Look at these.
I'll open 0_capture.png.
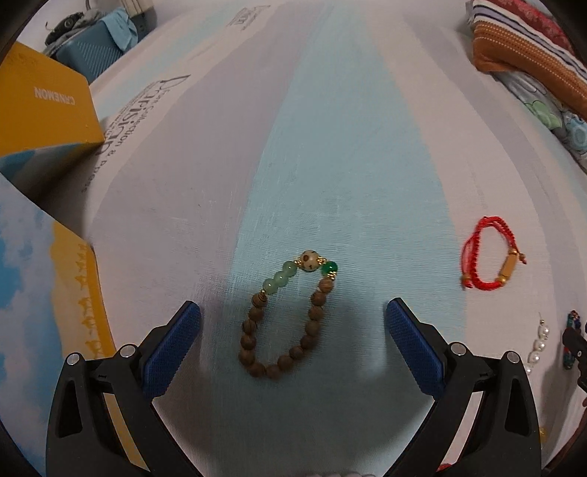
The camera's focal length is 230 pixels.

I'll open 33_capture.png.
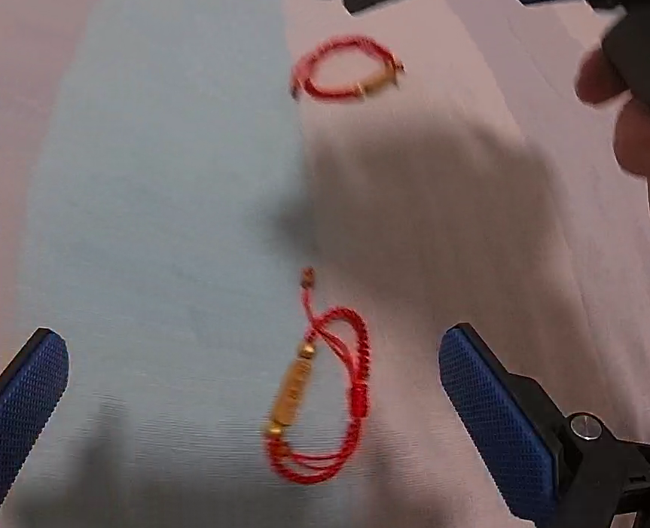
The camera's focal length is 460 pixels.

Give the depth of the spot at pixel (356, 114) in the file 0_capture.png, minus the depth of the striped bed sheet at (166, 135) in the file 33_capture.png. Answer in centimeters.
-4.0
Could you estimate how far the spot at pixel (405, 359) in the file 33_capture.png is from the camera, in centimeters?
20.7
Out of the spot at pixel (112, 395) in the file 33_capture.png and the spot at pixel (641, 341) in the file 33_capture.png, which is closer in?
spot at pixel (112, 395) in the file 33_capture.png
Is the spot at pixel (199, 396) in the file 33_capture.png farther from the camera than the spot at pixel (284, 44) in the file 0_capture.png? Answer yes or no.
no
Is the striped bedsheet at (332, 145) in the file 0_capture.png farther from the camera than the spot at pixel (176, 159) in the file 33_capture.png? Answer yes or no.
no
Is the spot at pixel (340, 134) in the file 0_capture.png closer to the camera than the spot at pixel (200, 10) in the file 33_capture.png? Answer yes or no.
yes
